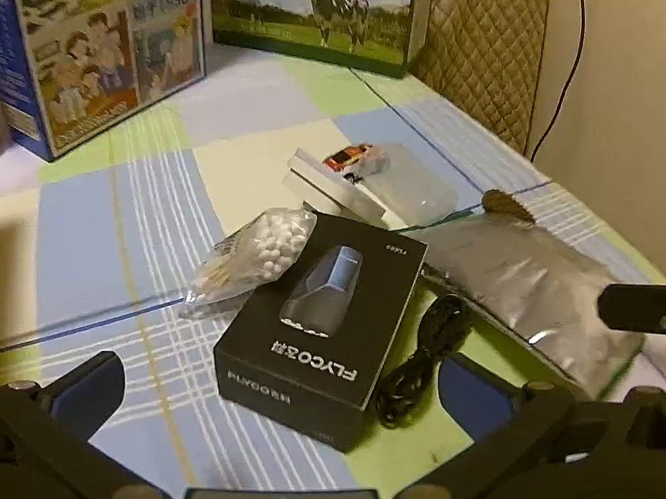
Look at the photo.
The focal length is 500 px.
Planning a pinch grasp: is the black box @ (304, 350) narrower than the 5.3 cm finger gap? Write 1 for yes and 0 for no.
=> 0
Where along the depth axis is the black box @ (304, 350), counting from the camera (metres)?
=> 0.240 m
